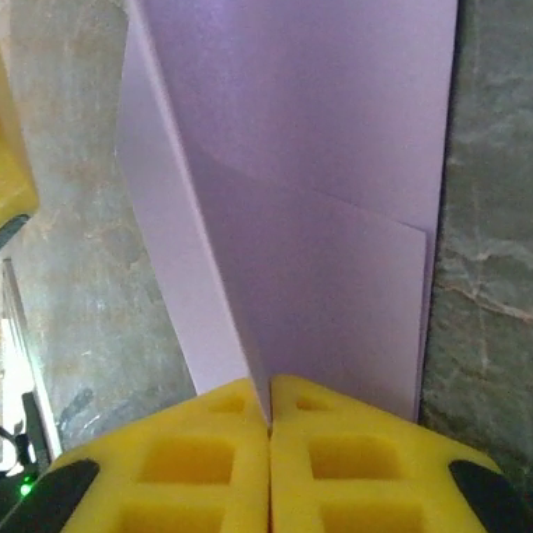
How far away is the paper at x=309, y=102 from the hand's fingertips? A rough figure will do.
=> The distance from the fingertips to the paper at x=309, y=102 is 2 in.
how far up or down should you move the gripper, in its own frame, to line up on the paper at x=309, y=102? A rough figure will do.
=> The up/down offset of the paper at x=309, y=102 from the tool axis, in the gripper frame, is 2 in up.
